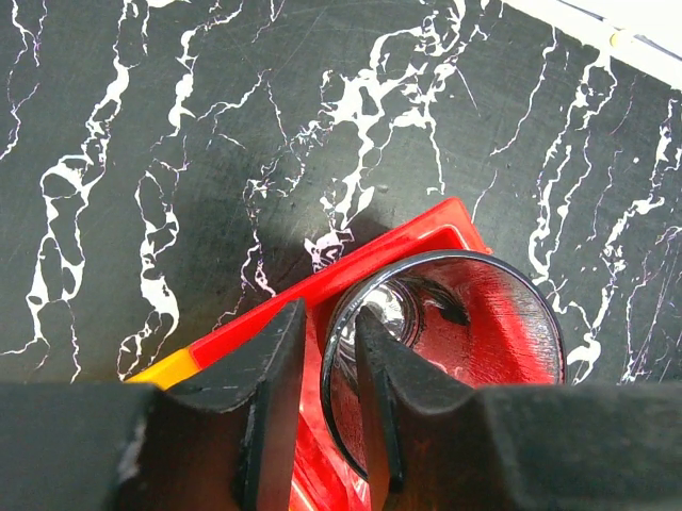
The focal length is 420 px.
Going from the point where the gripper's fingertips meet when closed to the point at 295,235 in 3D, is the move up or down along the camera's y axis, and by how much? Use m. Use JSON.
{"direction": "up", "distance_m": 0.032}

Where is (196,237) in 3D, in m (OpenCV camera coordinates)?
(-0.075, -0.011, 0.230)

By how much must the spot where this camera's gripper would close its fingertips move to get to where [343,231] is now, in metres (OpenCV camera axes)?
(0.008, -0.034, 0.091)

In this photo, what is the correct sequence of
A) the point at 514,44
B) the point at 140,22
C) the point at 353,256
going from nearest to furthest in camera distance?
the point at 353,256 < the point at 140,22 < the point at 514,44

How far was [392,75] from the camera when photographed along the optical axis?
0.784 feet

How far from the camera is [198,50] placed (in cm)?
22.5

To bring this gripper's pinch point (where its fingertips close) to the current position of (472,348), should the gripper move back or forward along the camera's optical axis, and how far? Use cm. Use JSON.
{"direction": "forward", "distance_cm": 3.7}

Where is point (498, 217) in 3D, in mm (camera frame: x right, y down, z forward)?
(100, -25, 252)

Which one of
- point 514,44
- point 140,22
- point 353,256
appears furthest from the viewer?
point 514,44

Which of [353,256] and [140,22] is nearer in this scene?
[353,256]

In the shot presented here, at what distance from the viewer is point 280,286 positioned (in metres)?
0.237

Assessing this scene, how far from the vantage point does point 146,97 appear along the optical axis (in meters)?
0.222

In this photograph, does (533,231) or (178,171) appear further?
(533,231)

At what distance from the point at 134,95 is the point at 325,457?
20.8cm

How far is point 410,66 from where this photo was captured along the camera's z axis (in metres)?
0.240

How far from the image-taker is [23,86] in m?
0.214

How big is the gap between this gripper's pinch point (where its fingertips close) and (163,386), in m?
0.068

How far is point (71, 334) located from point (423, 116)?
0.231 meters

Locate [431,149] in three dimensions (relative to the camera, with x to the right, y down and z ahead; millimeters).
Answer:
(57, -64, 244)

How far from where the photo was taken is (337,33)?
0.234 metres

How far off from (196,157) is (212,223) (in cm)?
3.7

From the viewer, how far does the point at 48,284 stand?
0.221m

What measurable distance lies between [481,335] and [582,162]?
151mm

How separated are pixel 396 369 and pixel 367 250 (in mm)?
76

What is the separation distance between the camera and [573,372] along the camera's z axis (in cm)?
26.4

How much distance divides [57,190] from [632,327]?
13.91 inches

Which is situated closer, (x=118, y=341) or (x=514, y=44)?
(x=118, y=341)
